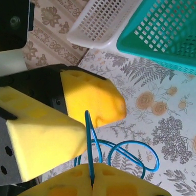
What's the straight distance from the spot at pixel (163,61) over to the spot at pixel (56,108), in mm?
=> About 169 millimeters
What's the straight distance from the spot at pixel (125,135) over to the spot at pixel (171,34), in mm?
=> About 222 millimeters
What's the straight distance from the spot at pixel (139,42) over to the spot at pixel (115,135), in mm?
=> About 190 millimeters
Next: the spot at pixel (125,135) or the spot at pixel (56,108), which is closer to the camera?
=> The spot at pixel (56,108)
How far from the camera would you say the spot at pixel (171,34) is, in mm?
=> About 405 millimeters
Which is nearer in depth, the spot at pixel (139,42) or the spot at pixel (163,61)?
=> The spot at pixel (163,61)
